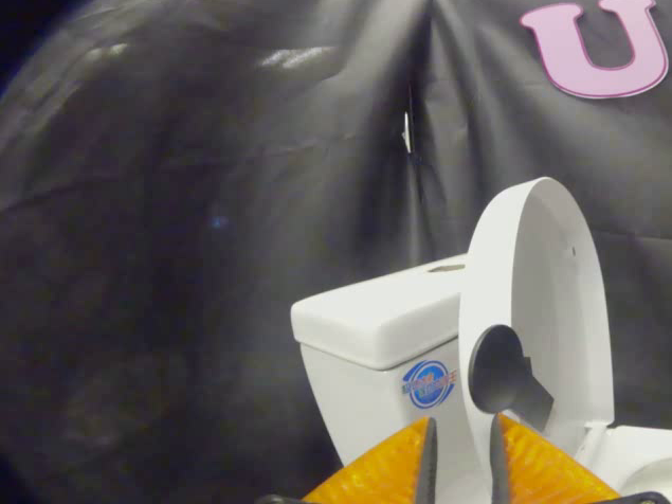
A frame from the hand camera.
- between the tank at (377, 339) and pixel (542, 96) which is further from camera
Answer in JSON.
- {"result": "pixel (542, 96)"}
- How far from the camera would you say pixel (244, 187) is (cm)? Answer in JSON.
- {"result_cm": 53.7}
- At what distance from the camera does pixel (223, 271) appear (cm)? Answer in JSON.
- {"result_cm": 52.1}
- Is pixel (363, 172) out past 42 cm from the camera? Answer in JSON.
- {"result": true}
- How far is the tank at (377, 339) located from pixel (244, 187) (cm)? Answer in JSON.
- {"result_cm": 41.2}
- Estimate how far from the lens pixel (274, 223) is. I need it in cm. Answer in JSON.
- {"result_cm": 54.9}
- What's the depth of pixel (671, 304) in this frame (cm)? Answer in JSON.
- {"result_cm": 41.8}
